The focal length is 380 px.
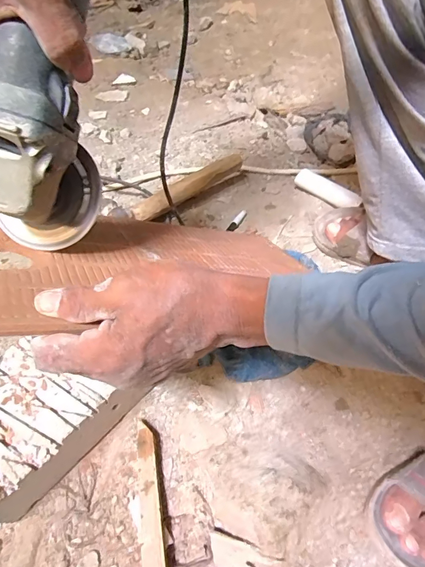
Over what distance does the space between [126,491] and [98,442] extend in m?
0.059

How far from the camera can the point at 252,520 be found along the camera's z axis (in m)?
0.346

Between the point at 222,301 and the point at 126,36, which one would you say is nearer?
the point at 222,301

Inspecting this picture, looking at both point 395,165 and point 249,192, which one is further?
point 249,192

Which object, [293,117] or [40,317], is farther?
[293,117]

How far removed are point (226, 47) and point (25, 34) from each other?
0.954 metres

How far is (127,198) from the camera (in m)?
0.645

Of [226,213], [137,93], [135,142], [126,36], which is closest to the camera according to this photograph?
[226,213]

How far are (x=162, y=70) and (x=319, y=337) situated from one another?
954 mm

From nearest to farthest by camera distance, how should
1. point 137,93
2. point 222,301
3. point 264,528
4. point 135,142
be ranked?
point 222,301 < point 264,528 < point 135,142 < point 137,93

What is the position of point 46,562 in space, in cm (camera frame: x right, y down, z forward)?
(-15.3, 25.9, 35.6)

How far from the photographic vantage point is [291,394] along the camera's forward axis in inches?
17.66

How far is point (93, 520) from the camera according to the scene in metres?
0.378

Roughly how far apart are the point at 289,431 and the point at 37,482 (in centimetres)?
26.6

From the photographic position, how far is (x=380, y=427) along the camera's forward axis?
426mm

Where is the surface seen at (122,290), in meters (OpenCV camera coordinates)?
(-0.054, 0.004, 0.229)

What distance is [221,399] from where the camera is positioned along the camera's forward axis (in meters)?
0.438

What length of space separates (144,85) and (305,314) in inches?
32.65

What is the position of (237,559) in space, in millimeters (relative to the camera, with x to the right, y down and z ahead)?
(23, 251, 350)

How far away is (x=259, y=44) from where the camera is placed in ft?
3.392

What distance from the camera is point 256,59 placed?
3.260 ft

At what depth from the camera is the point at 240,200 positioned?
652 mm

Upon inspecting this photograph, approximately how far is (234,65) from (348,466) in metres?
0.962
